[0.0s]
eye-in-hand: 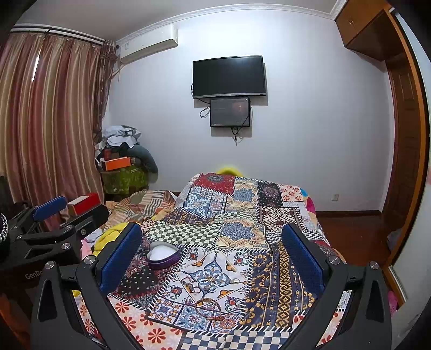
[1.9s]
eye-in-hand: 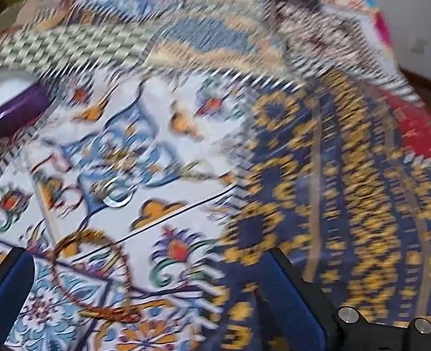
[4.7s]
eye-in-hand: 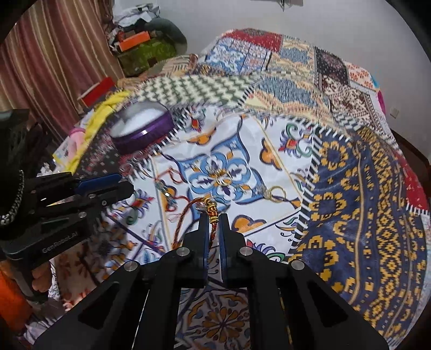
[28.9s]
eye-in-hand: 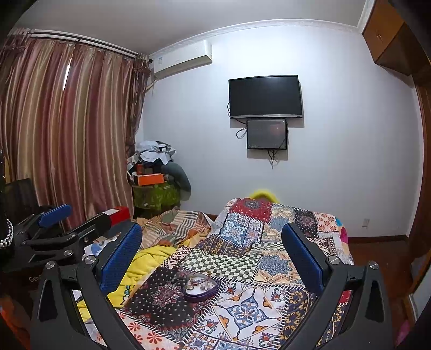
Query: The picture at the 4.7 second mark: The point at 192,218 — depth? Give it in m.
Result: About 0.162 meters
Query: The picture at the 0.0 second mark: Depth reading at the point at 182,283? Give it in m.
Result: About 0.356 meters
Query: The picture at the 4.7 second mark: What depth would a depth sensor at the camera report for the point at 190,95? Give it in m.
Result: About 0.266 meters
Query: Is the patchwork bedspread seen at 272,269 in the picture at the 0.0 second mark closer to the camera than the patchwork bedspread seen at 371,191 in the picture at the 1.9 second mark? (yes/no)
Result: No
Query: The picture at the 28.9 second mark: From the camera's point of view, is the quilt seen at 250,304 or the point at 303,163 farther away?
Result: The point at 303,163
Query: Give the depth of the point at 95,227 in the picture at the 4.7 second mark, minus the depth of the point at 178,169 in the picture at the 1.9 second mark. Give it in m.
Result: -0.084 meters
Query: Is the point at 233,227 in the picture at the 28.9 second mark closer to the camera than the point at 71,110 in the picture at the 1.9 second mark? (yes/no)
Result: No
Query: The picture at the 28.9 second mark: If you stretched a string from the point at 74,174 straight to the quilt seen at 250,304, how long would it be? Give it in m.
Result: About 1.835 meters
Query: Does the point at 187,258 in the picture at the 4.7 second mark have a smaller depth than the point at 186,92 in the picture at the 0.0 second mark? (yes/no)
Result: Yes
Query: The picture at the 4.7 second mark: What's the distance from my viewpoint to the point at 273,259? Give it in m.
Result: About 0.129 meters
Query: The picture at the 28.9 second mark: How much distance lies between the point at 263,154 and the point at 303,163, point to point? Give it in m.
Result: About 0.417 meters
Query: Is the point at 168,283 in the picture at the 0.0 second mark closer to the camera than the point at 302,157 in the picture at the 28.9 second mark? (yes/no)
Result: Yes
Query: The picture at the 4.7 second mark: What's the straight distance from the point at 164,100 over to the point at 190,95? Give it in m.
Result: About 0.062 meters
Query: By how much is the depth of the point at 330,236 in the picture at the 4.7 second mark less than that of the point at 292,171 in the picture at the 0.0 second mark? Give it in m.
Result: 1.480 meters
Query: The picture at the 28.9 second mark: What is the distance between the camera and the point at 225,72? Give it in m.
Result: About 1.605 meters
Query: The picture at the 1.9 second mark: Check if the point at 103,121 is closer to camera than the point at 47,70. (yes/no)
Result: Yes
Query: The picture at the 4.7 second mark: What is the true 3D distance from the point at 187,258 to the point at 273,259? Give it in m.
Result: About 0.094 meters
